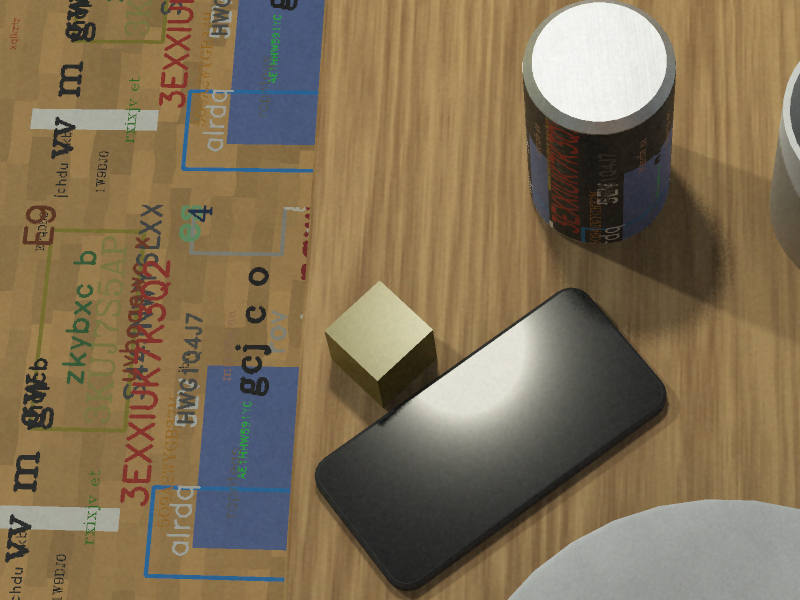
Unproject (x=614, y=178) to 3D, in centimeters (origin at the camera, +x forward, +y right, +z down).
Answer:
(113.4, 9.5, -5.4)

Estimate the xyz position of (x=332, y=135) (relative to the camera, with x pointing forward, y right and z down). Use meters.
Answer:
(1.235, -0.032, -0.079)

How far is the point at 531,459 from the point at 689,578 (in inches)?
3.52

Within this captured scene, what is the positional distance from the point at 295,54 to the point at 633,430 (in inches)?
34.44

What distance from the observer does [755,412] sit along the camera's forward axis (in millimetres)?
1164

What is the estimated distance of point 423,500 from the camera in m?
1.150

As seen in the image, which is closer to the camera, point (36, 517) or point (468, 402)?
point (468, 402)

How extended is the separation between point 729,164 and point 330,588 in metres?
0.277

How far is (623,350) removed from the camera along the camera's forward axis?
3.845 feet

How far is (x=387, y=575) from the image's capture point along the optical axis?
1139 mm

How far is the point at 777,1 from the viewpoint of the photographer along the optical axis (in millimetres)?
1246

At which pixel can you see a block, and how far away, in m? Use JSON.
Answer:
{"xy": [381, 344], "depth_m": 1.153}

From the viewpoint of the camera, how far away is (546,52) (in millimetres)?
1106

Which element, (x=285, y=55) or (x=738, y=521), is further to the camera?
(x=285, y=55)

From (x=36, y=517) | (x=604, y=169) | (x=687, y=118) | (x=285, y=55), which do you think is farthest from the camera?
(x=285, y=55)

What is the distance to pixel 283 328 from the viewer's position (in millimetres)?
1889

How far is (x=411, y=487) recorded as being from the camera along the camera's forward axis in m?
1.153

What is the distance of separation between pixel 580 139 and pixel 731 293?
5.25 inches
